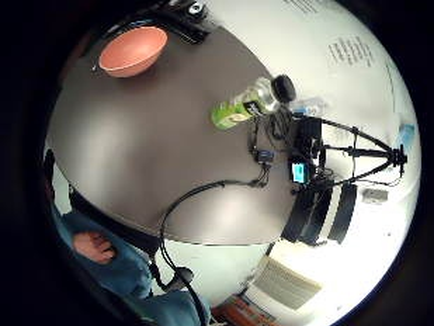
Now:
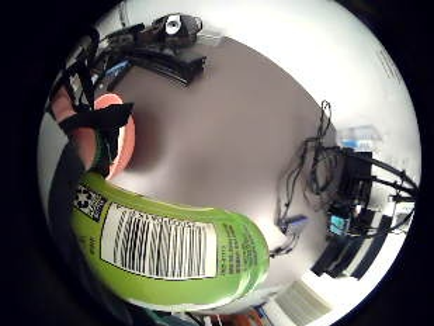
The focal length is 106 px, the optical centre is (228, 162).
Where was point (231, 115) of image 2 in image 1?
[217, 67]
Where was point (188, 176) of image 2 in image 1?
[184, 94]
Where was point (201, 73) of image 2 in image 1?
[201, 42]
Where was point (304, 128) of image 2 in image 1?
hidden
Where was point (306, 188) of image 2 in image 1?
[268, 130]
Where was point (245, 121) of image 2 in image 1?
[225, 73]
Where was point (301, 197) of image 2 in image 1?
[265, 135]
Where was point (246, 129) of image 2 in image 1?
[225, 77]
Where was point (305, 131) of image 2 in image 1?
hidden
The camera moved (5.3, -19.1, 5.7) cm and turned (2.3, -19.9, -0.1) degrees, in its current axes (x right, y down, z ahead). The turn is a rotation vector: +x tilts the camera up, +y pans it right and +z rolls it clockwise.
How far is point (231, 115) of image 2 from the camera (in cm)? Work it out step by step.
In image 1: (217, 67)
Lens distortion: too large to triangulate
Estimated depth ≈ 21.1 cm
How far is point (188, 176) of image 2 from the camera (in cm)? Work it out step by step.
In image 1: (184, 94)
Lens distortion: too large to triangulate
Estimated depth ≈ 20.4 cm
